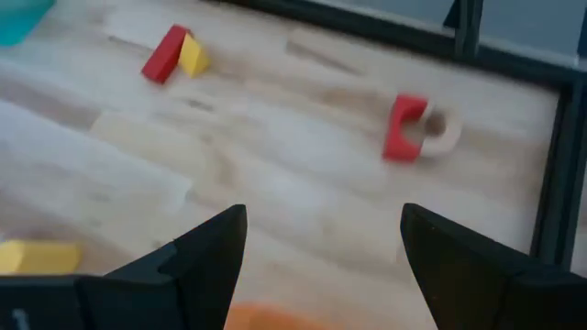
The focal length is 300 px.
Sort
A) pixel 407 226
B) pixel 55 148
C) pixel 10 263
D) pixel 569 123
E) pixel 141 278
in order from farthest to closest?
pixel 55 148, pixel 569 123, pixel 10 263, pixel 407 226, pixel 141 278

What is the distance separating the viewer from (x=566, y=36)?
0.327 metres

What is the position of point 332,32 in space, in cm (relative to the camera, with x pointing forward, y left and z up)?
(36.8, -4.4, 16.6)

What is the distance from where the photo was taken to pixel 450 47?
0.331 m

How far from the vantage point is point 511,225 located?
0.279 meters

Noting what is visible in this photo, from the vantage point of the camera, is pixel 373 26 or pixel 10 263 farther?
pixel 373 26

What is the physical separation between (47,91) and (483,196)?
0.520 metres

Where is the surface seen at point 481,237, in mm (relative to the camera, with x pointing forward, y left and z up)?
(77, -48, -19)

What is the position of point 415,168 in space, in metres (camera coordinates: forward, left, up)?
(0.304, -0.122, -0.002)

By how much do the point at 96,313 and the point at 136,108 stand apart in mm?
367

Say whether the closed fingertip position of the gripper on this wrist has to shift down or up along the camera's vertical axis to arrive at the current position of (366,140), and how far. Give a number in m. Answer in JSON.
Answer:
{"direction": "up", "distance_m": 0.046}

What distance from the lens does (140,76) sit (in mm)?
369

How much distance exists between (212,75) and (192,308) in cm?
33.8

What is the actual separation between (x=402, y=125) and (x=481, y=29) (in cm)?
15.6

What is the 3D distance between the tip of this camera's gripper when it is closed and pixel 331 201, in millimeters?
193

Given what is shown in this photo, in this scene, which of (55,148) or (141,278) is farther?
(55,148)

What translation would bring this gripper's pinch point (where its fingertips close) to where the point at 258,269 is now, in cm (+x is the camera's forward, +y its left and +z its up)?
(17.4, 4.7, -8.0)

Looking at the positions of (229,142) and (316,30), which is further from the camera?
(316,30)

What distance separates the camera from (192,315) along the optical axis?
2.56 inches

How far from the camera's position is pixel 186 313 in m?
0.063

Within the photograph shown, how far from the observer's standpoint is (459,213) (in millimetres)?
286

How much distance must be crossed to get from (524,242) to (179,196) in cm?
33.9

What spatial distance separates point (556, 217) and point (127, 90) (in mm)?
471

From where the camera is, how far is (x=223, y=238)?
0.081m

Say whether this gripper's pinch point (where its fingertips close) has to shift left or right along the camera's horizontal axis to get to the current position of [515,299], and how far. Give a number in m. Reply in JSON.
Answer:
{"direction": "right", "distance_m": 0.032}

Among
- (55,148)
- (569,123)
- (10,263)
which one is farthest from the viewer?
(55,148)

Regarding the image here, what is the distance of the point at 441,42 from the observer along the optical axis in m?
0.336
